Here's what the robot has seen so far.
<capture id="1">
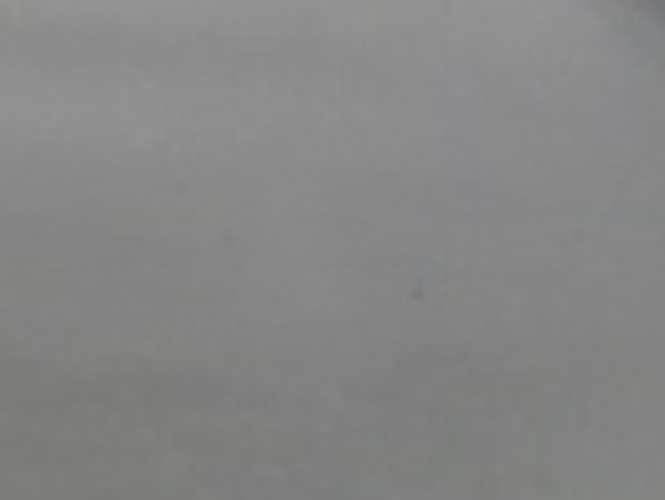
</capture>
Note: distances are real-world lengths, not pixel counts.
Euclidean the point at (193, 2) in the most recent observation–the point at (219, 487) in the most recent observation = 8.1 centimetres
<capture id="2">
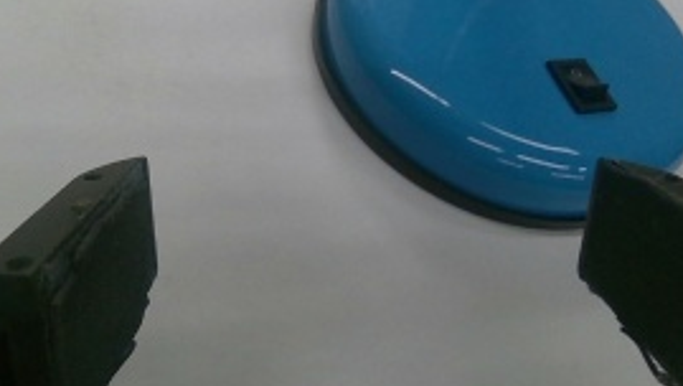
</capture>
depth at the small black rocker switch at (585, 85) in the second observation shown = 17.4 centimetres
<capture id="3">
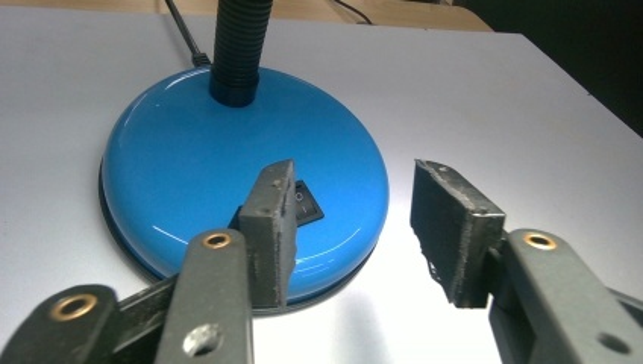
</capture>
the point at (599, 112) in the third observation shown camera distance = 38.2 centimetres
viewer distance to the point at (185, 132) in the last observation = 15.0 centimetres
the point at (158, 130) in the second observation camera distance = 16.0 centimetres
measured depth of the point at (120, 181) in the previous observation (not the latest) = 8.4 centimetres
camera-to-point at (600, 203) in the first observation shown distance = 18.6 centimetres
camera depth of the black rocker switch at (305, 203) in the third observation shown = 14.5 centimetres
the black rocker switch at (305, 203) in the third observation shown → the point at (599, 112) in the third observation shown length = 41.8 centimetres
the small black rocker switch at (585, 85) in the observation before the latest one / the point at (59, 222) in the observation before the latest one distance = 15.7 centimetres
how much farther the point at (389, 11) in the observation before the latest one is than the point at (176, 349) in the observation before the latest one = 4.7 centimetres
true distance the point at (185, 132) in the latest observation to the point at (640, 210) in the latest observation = 37.4 centimetres
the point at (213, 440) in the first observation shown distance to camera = 14.3 centimetres
